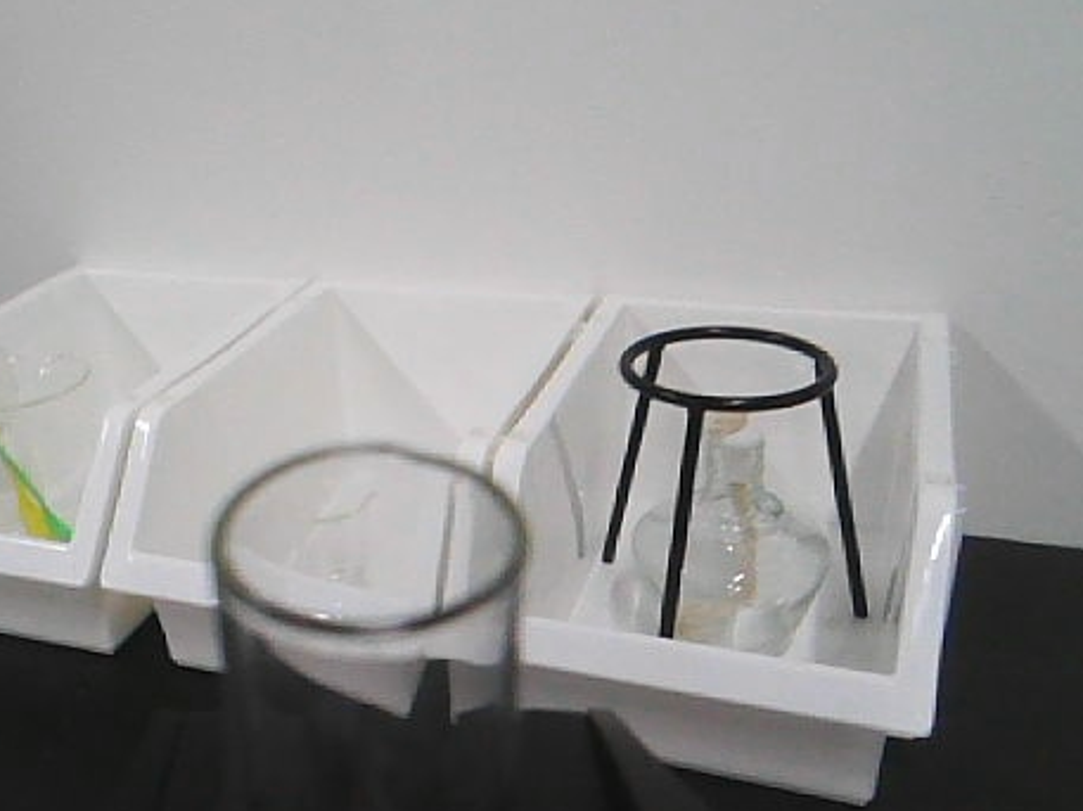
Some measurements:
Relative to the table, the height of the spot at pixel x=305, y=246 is 5.2 inches.
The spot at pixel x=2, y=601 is 0.9 inches above the table.
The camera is 11.9 inches above the table.
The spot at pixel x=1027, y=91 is 8.3 inches above the table.
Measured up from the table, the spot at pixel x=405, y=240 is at 5.4 inches.
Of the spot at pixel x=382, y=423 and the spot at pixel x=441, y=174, the spot at pixel x=441, y=174 is higher.
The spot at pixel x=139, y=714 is 0.0 inches above the table.
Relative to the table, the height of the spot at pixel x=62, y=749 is 0.0 inches.
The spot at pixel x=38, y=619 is 0.6 inches above the table.
